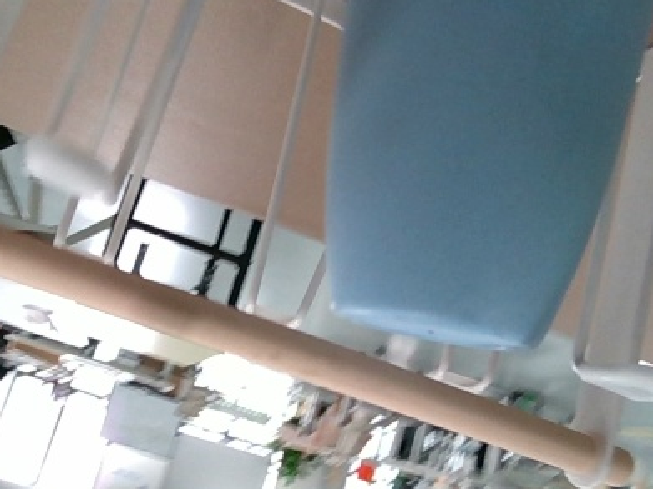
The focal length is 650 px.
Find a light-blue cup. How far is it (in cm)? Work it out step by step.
Pixel: (490, 122)
Opposite edges: (337, 92), (621, 132)
Apparent size = sqrt((621 - 337)^2 + (132 - 92)^2) = 287 px
Real size ≈ 7.6 cm
Distance = focal length * real size / apparent size = 650 * 7.6 / 287 = 17.2 cm
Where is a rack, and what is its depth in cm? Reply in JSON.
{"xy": [176, 64], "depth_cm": 21.1}
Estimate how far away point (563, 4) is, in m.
0.161
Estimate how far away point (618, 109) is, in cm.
16.6
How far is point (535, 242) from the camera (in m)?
0.159
